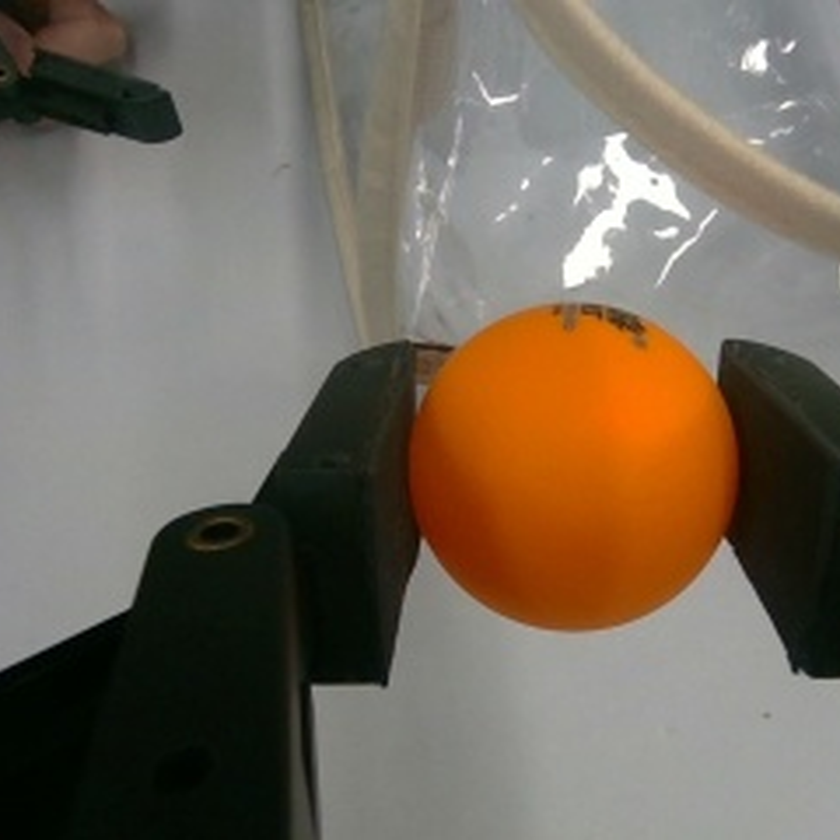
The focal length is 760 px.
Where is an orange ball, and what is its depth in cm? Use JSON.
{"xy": [572, 439], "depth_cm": 8.9}
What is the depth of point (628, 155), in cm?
32.1
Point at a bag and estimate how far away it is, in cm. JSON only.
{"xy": [603, 197], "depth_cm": 31.7}
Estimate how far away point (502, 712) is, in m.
0.274
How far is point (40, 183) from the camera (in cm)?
33.2
